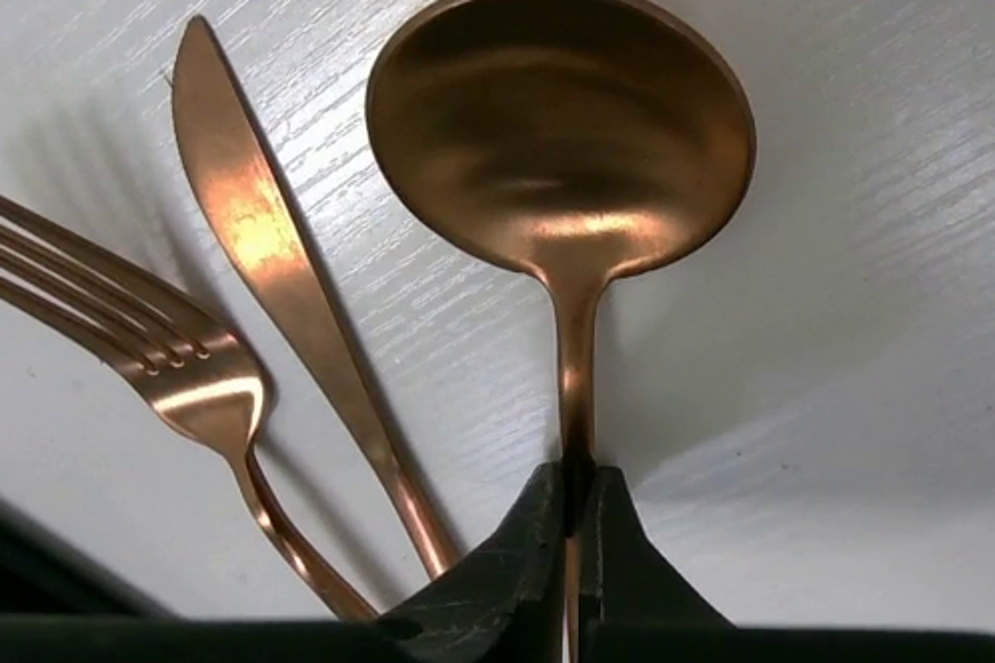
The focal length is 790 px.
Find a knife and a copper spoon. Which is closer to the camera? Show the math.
Knife: at (285, 287), depth ≈ 13.0 cm
Copper spoon: at (559, 129), depth ≈ 10.6 cm
Depths: 10.6 < 13.0
Closer: copper spoon
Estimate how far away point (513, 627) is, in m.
0.074
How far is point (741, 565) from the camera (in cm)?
15.9
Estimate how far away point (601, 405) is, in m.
0.139
